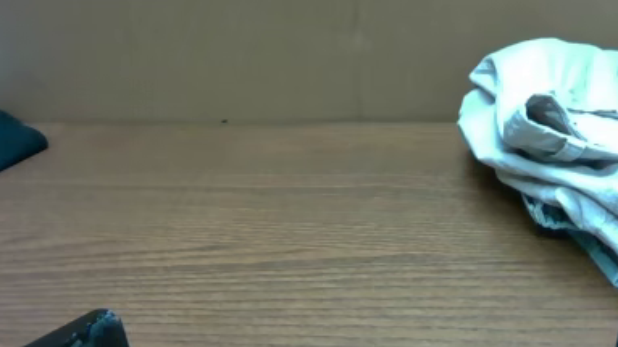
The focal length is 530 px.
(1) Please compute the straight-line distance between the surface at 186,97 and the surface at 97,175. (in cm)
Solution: Around 15.0 centimeters
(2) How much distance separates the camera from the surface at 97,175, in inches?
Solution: Around 23.8 inches
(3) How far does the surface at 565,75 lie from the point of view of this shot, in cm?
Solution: Around 44.3 centimeters
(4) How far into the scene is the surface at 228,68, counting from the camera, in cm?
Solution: Around 64.7 centimeters
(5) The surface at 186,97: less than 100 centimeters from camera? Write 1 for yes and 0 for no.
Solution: 1
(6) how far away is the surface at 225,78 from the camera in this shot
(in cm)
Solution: Around 65.6 centimeters
